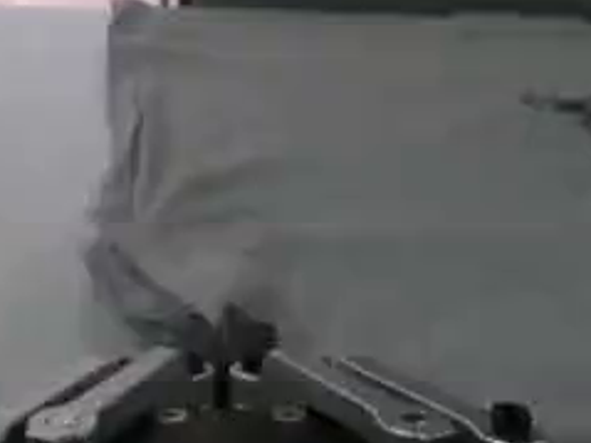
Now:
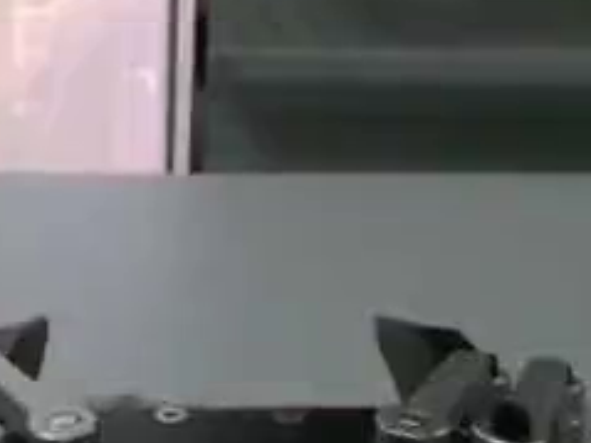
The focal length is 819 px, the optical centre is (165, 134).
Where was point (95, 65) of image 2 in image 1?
out of view
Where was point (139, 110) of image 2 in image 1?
hidden
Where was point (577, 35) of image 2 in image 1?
out of view
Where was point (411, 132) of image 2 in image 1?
hidden
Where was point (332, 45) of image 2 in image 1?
out of view
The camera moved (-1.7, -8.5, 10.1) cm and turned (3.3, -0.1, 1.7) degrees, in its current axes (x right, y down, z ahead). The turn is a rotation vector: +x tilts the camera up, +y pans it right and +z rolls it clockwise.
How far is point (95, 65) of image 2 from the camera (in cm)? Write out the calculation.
Match in image 1: out of view, so can't triangulate
Depth: about 167.0 cm
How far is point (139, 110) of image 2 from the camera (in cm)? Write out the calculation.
Match in image 1: hidden, so can't triangulate
Depth: about 169.1 cm
